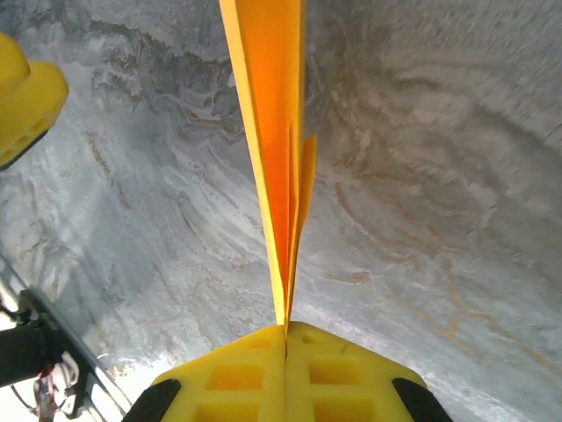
In this image, which is closer: the point at (160, 366) or the point at (8, 214)?
The point at (160, 366).

depth check: the point at (65, 225) beyond the point at (126, 29)? Answer yes or no.
Yes.

Which is farther away in this picture, the point at (499, 83) or the point at (218, 77)?
The point at (218, 77).

Guess how far the point at (515, 211) is from the lens. (Unit: mm)
Around 137 millimeters.

What's the 3D distance the point at (515, 211) to the point at (499, 83)? (Unit: mm)
Around 53 millimeters.

